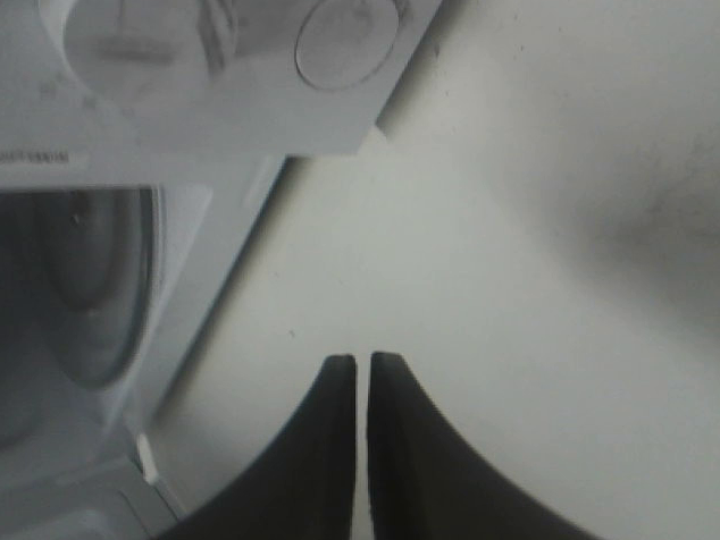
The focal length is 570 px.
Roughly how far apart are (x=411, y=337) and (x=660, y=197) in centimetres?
10.4

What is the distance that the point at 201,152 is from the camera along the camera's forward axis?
0.171m

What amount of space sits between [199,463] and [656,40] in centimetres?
34.9

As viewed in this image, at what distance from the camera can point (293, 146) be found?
0.622 ft

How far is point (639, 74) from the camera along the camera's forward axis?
149mm

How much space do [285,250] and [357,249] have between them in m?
0.053

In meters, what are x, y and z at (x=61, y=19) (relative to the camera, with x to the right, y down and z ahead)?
(-0.057, -0.048, 0.108)

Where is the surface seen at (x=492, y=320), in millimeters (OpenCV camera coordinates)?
(45, 17, 194)

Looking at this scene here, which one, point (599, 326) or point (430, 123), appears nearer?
point (599, 326)

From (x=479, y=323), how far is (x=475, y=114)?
72 mm

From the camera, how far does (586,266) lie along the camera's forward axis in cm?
16.7

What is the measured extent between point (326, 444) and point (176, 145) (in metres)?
0.113

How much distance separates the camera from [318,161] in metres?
0.253

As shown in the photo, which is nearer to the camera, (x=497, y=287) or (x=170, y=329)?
(x=497, y=287)

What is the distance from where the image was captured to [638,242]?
15.5 centimetres

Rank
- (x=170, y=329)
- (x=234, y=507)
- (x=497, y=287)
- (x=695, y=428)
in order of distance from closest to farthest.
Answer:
(x=234, y=507), (x=695, y=428), (x=497, y=287), (x=170, y=329)

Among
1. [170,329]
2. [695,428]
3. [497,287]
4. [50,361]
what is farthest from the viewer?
[50,361]

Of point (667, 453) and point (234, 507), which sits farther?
point (667, 453)

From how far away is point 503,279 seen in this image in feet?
0.619

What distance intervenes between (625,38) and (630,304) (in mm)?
72

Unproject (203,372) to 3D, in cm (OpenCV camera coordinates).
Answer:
(-9.8, 6.5, 36.1)

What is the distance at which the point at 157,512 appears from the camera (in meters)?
0.426

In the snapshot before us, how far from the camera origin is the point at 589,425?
6.79 inches
